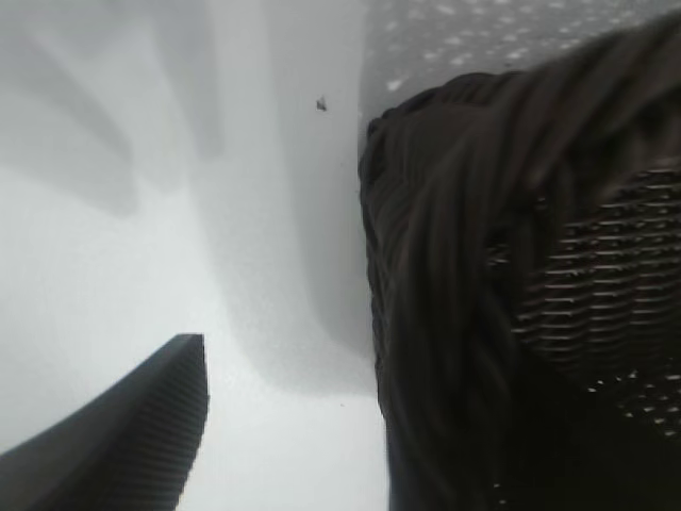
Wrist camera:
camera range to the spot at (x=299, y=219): 188 mm.
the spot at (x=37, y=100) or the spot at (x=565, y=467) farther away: The spot at (x=37, y=100).
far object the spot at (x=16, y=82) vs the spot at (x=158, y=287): The spot at (x=158, y=287).
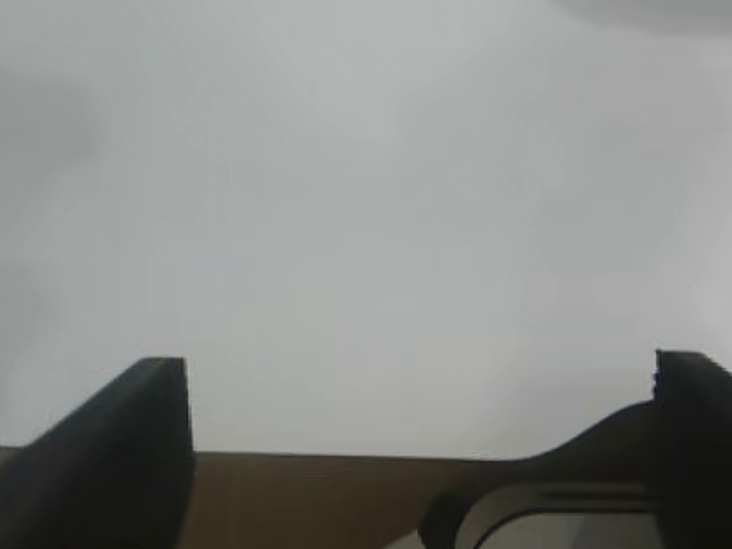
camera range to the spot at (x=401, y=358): 331 mm.
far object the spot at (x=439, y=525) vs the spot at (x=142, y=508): The spot at (x=439, y=525).
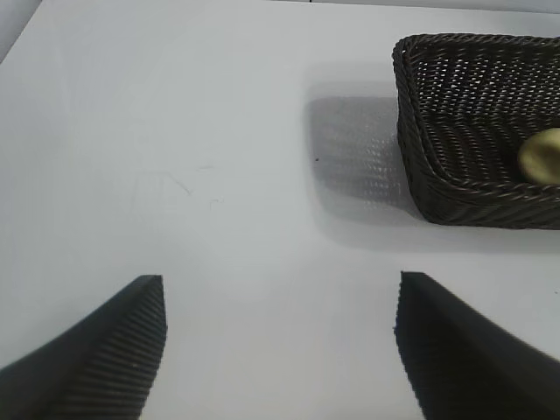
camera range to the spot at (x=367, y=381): 338 mm.
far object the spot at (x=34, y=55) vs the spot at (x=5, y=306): The spot at (x=34, y=55).
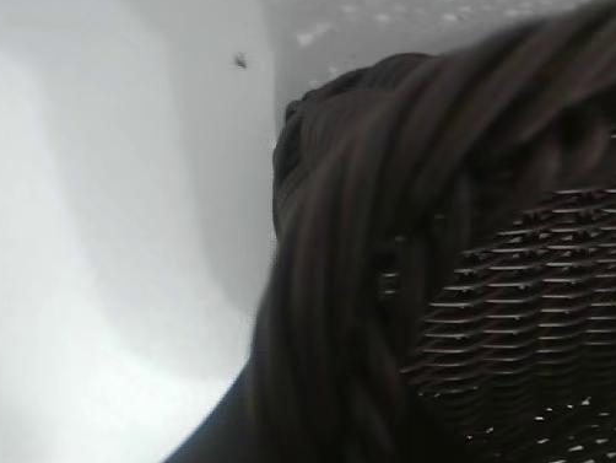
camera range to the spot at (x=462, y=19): 197 mm.
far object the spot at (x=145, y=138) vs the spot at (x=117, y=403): The spot at (x=117, y=403).
